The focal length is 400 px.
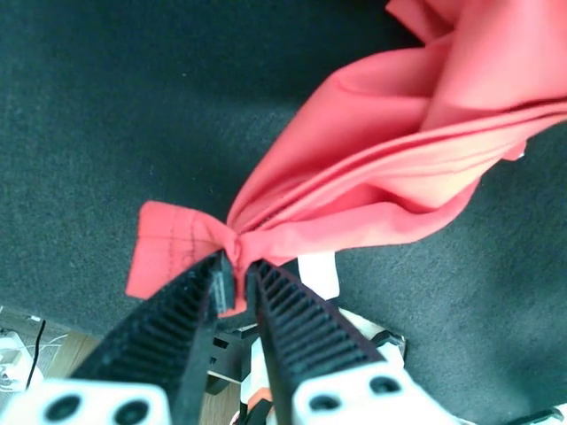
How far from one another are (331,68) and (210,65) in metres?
0.050

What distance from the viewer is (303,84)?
16.8cm

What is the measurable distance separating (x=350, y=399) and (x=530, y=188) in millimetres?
155

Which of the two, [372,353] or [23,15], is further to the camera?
[23,15]

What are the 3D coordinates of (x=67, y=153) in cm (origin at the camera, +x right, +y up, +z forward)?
(-9.9, 2.7, 18.4)

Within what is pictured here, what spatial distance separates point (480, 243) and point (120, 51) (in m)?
0.185

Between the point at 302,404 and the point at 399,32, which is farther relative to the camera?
the point at 399,32

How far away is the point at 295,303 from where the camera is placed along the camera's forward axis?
0.331 feet

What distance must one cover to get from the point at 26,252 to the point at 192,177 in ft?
0.335

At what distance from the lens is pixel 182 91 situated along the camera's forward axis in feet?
0.563

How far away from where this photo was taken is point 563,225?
0.187m

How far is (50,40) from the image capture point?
166mm

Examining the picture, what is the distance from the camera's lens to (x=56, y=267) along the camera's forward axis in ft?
0.699

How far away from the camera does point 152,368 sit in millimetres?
81

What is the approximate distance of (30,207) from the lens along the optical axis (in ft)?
0.649

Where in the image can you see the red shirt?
(399, 177)

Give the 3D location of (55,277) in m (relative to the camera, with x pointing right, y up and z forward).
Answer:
(-0.123, -0.035, 0.216)
